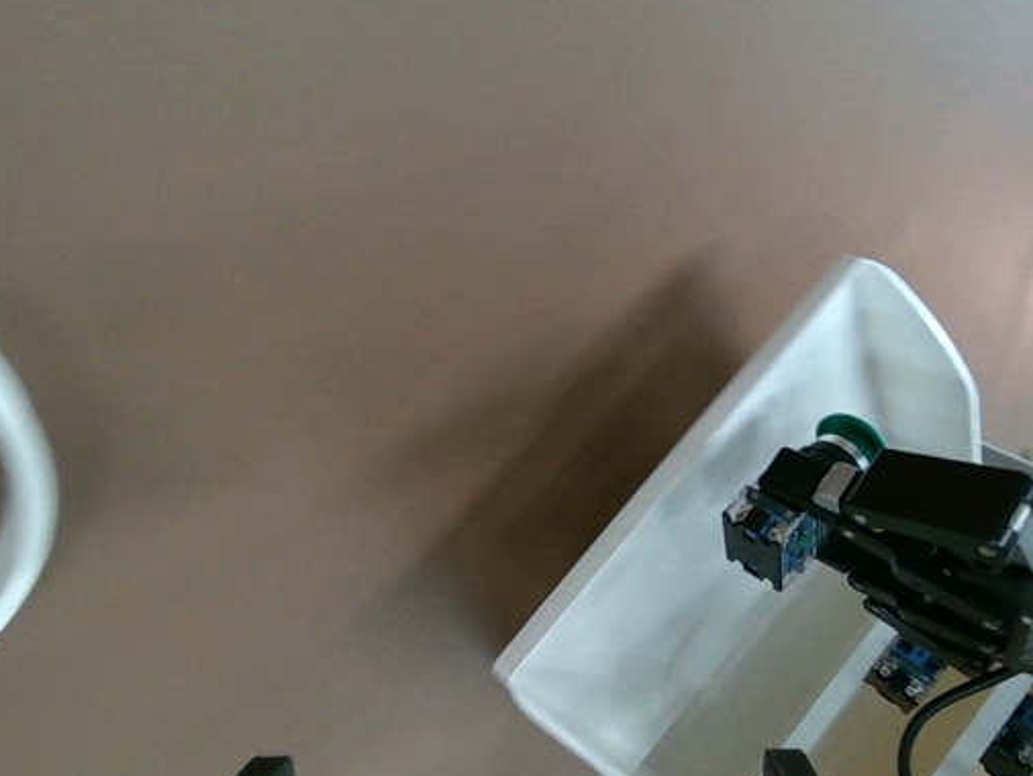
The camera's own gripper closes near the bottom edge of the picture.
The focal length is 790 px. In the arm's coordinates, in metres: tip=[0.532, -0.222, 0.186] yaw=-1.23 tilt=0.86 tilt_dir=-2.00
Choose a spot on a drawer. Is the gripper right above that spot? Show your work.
Drawer: pixel (680, 554)
Spot straight below the gripper: (210, 405)
Error right in the picture ~ 0.181 m
Error up in the picture ~ -0.136 m
Picture right, in the arm's axes = (cos(yaw), sin(yaw)) = (cos(-1.23), sin(-1.23)) = (0.334, -0.942)
Picture up, in the arm's axes = (-sin(yaw), cos(yaw)) = (0.942, 0.334)
Move = error right * picture right + error up * picture up = 0.181 * (0.334, -0.942) + (-0.136) * (0.942, 0.334) = (-0.068, -0.216) m
Goal = tip + move = (0.532, -0.222) + (-0.068, -0.216) = (0.464, -0.438) m
Distance to move = sqrt((-0.068)**2 + (-0.216)**2) = 0.226 m
Lined up (within 0.02 m)? 0.226 >= 0.02, so no
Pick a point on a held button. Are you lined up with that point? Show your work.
Held button: pixel (807, 507)
Spot straight below the gripper: (210, 405)
Error right in the picture ~ 0.204 m
Error up in the picture ~ -0.084 m
Picture right, in the arm's axes = (cos(yaw), sin(yaw)) = (cos(-1.23), sin(-1.23)) = (0.334, -0.942)
Picture up, in the arm's axes = (-sin(yaw), cos(yaw)) = (0.942, 0.334)
Move = error right * picture right + error up * picture up = 0.204 * (0.334, -0.942) + (-0.084) * (0.942, 0.334) = (-0.011, -0.220) m
Goal = tip + move = (0.532, -0.222) + (-0.011, -0.220) = (0.521, -0.442) m
Distance to move = sqrt((-0.011)**2 + (-0.220)**2) = 0.220 m
Lined up (within 0.02 m)? 0.220 >= 0.02, so no
